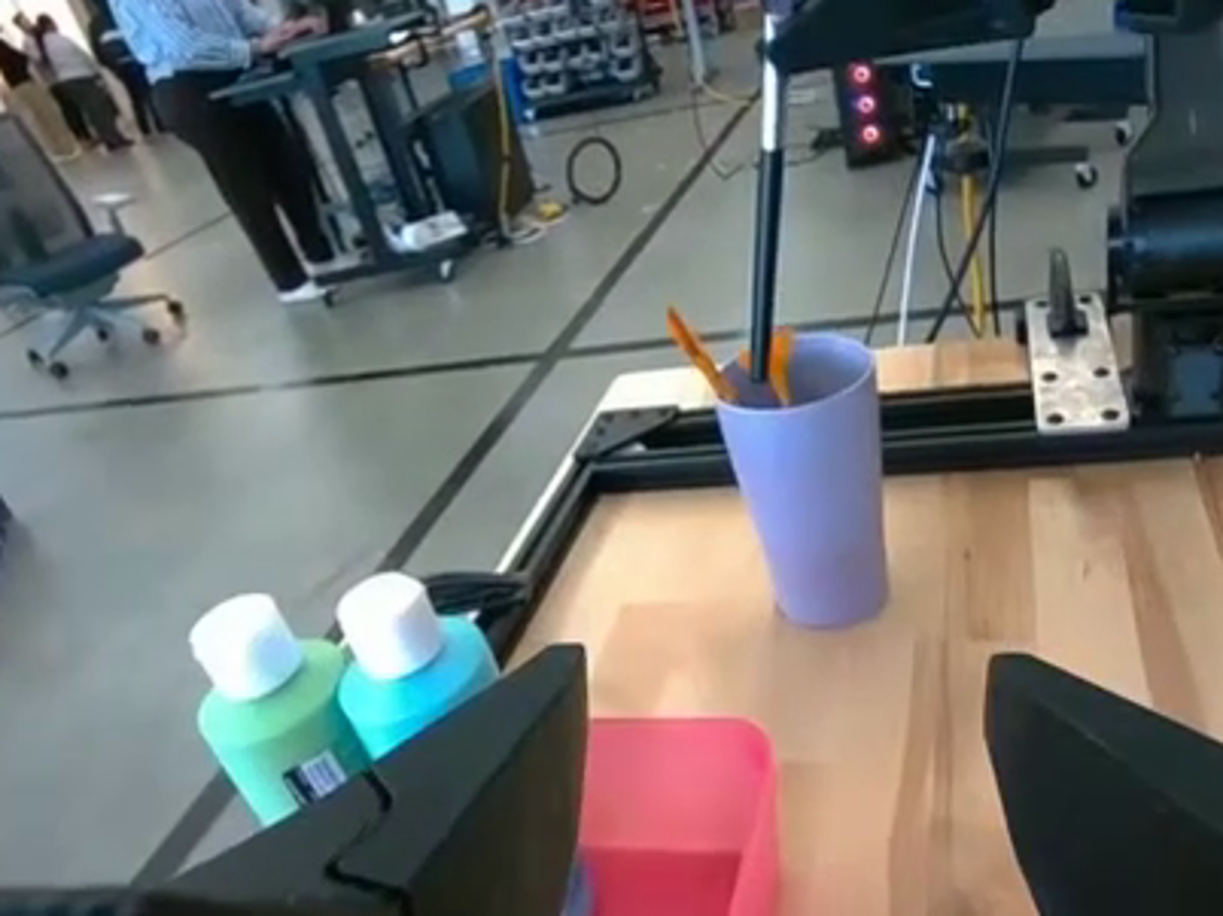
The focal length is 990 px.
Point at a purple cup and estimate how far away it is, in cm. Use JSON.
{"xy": [801, 445], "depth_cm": 43.5}
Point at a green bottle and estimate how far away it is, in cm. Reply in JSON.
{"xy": [275, 725], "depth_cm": 30.9}
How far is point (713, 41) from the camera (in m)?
5.805
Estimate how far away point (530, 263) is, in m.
3.964
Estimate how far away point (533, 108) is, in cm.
539.0
